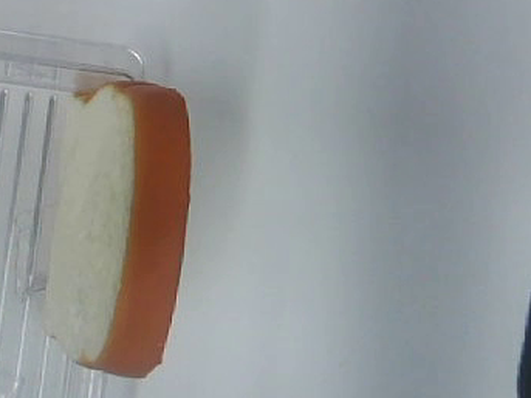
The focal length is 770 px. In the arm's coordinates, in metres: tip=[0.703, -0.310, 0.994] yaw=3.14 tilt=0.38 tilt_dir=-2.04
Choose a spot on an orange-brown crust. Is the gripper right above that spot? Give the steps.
Orange-brown crust: pixel (163, 143)
Going straight down, the gripper lands at: (162, 229)
Error right in the picture ≈ 0.001 m
Error up in the picture ≈ 0.026 m
Picture right, in the arm's axes = (cos(yaw), sin(yaw)) = (cos(3.14), sin(3.14)) = (-1.000, 0.002)
Picture up, in the arm's axes = (-sin(yaw), cos(yaw)) = (-0.002, -1.000)
Move = error right × picture right + error up × picture up = 0.001 × (-1.000, 0.002) + 0.026 × (-0.002, -1.000) = (-0.001, -0.026) m
New position = tip + move = (0.703, -0.310) + (-0.001, -0.026) = (0.702, -0.336) m
Length of the move = √((-0.001)² + (-0.026)²) = 0.026 m
Lined up (within 0.02 m)? 0.026 ≥ 0.02, so no
